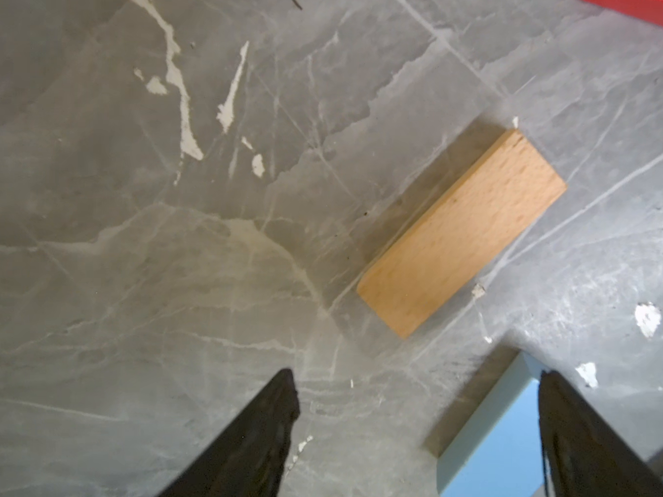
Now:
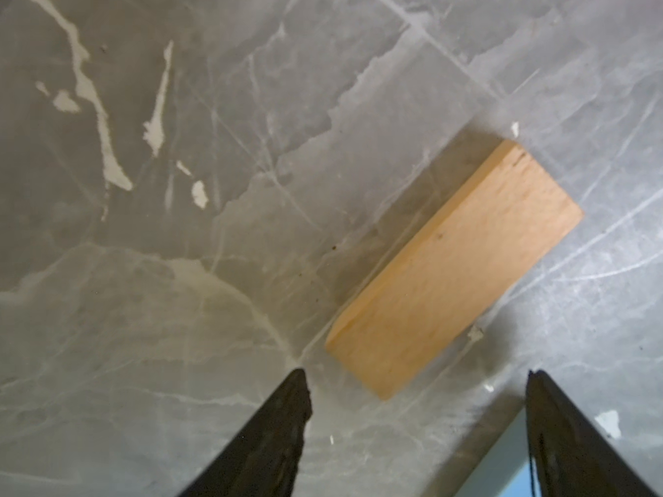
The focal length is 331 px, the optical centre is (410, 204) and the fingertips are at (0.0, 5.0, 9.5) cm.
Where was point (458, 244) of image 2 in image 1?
[468, 207]
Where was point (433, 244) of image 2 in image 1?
[448, 207]
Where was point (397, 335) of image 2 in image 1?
[415, 282]
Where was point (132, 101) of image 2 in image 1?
[211, 88]
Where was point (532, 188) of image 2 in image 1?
[528, 164]
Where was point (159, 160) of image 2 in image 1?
[227, 135]
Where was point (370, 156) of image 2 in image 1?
[399, 139]
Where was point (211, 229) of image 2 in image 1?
[265, 194]
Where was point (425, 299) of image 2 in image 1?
[440, 251]
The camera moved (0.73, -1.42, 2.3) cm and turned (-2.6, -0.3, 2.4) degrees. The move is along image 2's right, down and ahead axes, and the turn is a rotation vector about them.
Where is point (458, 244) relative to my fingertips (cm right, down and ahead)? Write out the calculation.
Same point in image 1: (468, 207)
Lens distortion: small
Without the rotation = (468, 207) rotated by (2.6, 0.3, -2.4) degrees = (470, 190)
Parallax in y = 190 - 244 = -54 px
Pixels from centre = 190 - 204 = -14 px
Depth = (focal length × move down - pixels from centre × move ahead) / parallax = (331 × (-1.42) - (-14) × 2.3) / (-54) = (-470.02 - (-32.2)) / (-54) = -437.82 / (-54) = 8.1 cm
Right of the camera = (x - centre x) × depth / focal length = (458 - 410) × 8.1 / 331 = 1.2 cm
Down from the camera = (y - centre y) × depth / focal length = (244 - 204) × 8.1 / 331 = 1.0 cm
Offset = (right, down, depth) - fingertips = (1.2, 1.0, 8.1) - (0.0, 5.0, 9.5) = (1.2, -4.0, -1.4) cm
Between the fingers? no
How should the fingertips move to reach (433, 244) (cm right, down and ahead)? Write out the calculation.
Same point in image 1: (448, 207)
Lens distortion: small
Without the rotation = (448, 207) rotated by (2.6, 0.3, -2.4) degrees = (450, 190)
Parallax in y = 190 - 244 = -54 px
Pixels from centre = 190 - 204 = -14 px
Depth = (focal length × move down - pixels from centre × move ahead) / parallax = (331 × (-1.42) - (-14) × 2.3) / (-54) = (-470.02 - (-32.2)) / (-54) = -437.82 / (-54) = 8.1 cm
Right of the camera = (x - centre x) × depth / focal length = (433 - 410) × 8.1 / 331 = 0.6 cm
Down from the camera = (y - centre y) × depth / focal length = (244 - 204) × 8.1 / 331 = 1.0 cm
Offset = (right, down, depth) - fingertips = (0.6, 1.0, 8.1) - (0.0, 5.0, 9.5) = (0.6, -4.0, -1.4) cm
Between the fingers? no
